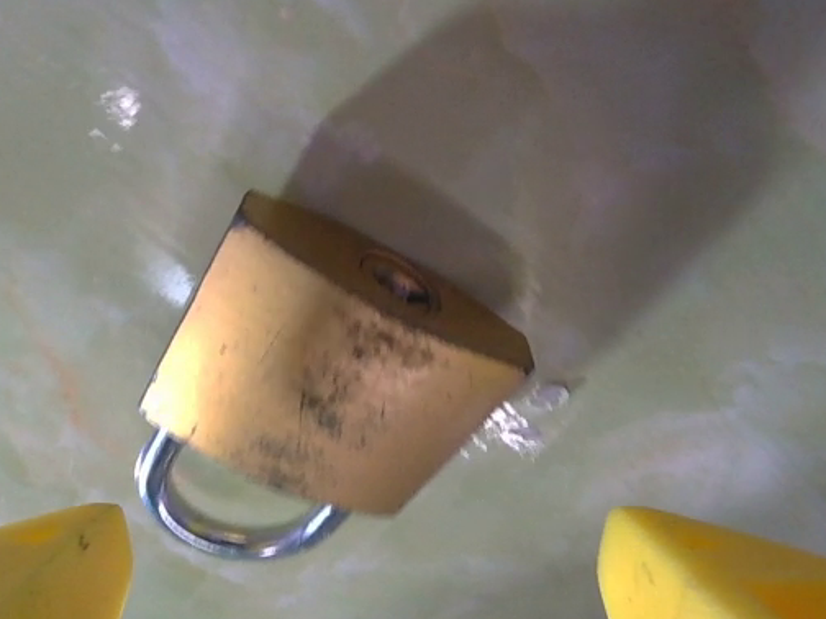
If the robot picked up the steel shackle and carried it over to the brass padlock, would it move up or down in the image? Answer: Up.
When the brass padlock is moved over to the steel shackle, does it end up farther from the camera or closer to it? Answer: Farther.
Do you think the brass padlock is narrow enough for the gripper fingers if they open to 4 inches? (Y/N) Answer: Y.
